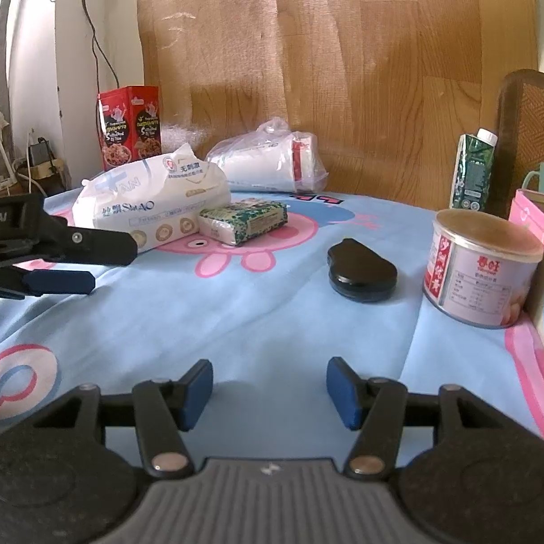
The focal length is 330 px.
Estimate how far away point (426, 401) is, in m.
0.083
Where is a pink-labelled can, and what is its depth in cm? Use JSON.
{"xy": [480, 278], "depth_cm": 17.4}
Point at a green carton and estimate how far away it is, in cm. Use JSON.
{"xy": [473, 172], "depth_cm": 34.4}
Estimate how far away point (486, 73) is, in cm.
31.2
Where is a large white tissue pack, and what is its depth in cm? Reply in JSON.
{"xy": [151, 201], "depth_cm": 28.5}
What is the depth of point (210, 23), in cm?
47.3
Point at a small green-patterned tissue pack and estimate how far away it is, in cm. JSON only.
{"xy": [243, 219], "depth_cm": 29.9}
